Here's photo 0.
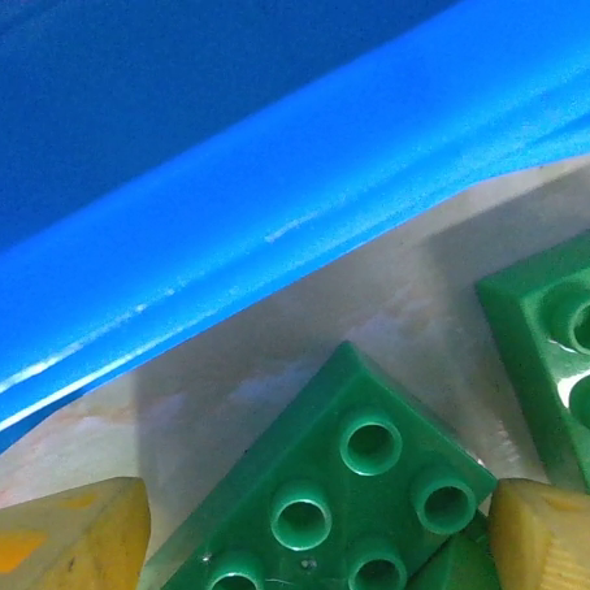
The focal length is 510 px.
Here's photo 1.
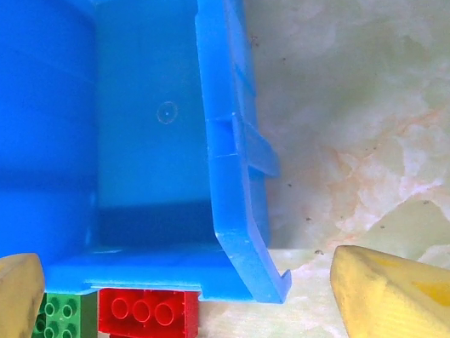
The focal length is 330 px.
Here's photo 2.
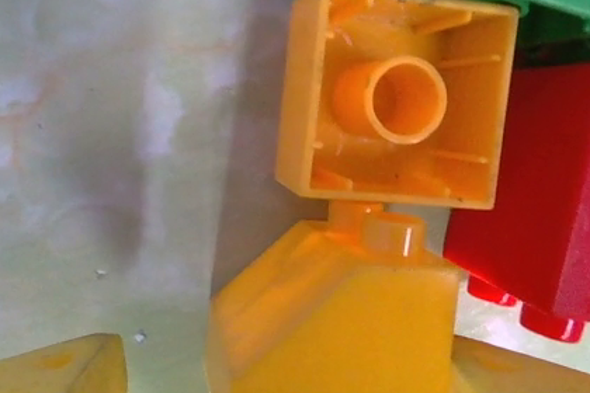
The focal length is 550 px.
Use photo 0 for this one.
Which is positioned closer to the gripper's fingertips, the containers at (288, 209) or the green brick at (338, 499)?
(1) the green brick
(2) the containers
(1) the green brick

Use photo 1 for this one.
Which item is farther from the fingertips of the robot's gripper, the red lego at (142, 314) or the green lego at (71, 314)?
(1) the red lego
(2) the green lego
(2) the green lego

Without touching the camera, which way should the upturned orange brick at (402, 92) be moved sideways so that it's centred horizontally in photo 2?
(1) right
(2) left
(2) left

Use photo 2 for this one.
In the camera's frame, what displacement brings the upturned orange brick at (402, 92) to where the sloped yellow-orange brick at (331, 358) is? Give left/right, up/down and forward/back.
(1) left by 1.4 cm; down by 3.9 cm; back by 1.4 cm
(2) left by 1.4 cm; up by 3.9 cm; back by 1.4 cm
(1) left by 1.4 cm; down by 3.9 cm; back by 1.4 cm

